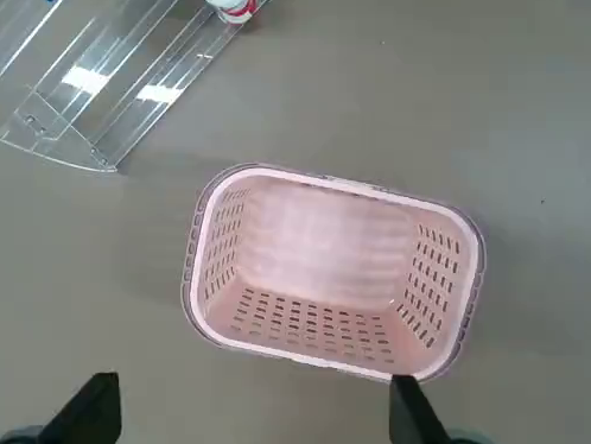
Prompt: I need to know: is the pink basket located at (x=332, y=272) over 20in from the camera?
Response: yes

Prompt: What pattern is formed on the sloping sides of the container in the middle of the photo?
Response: Rows of small slots

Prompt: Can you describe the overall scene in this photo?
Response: An empty pink basket sits on a plain grey surface, seen from above. A clear plastic rack or tray is in the upper left, with a red and white object partly visible at the top edge. Two dark gripper fingers reach in from the bottom of the view.

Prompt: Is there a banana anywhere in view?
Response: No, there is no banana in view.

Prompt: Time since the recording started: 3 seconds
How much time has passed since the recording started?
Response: 3 seconds

